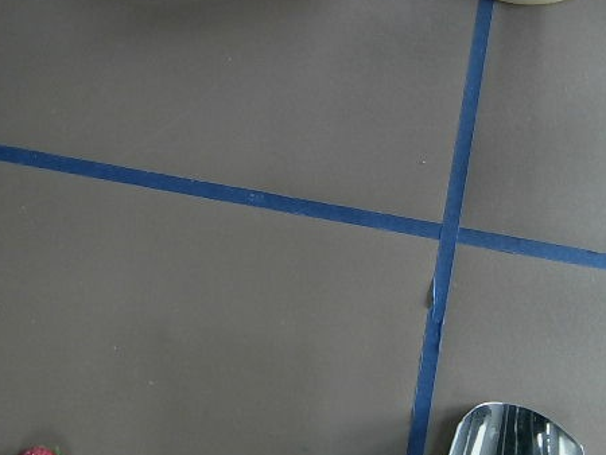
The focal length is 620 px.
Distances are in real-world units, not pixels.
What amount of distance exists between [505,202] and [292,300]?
144mm

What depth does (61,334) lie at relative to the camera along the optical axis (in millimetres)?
385

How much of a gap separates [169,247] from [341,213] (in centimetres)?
10.7

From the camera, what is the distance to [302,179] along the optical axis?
0.387m

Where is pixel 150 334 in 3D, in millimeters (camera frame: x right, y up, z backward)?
(-90, -63, -381)

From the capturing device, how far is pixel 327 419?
368 mm

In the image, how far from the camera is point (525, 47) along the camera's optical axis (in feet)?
1.273

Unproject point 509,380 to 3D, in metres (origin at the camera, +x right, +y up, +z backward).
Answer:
(0.122, -0.090, -0.364)

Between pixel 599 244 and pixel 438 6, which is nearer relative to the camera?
pixel 599 244

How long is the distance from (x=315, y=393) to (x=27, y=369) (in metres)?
0.169

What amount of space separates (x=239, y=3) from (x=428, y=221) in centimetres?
18.8

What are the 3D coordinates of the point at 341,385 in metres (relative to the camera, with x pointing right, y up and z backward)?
(0.023, -0.093, -0.370)

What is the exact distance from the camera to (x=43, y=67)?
0.407 metres

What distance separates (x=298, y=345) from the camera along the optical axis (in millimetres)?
375

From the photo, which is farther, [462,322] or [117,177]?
[117,177]

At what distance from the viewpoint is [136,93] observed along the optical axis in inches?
15.76

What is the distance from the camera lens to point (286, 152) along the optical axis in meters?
0.390

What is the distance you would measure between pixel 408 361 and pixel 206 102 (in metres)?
0.202

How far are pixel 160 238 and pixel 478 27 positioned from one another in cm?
24.2

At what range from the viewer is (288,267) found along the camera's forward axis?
38.1 centimetres
